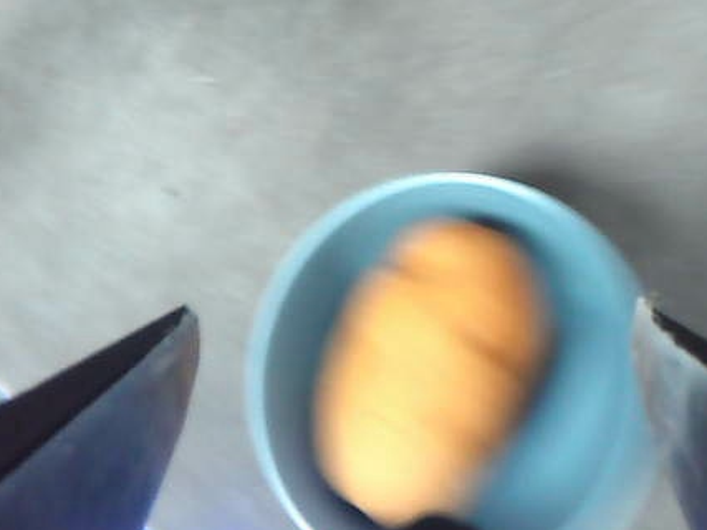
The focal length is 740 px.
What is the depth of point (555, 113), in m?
0.279
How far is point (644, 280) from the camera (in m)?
0.259
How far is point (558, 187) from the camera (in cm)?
27.4
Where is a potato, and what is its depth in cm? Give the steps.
Position in the image: (429, 365)
Edge pixels: (351, 504), (505, 235)
Apparent size = √((505 - 351)² + (504 - 235)²) = 310 px
Actual size ≈ 9.2 cm
Depth = focal length · actual size / apparent size = 740 · 9.2 / 310 = 22.0 cm
